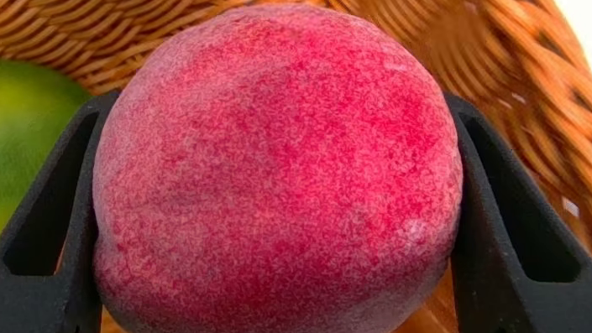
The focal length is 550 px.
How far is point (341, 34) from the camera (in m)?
0.093
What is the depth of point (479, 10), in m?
0.126
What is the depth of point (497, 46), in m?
0.126
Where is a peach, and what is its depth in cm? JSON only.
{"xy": [278, 168], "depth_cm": 8.1}
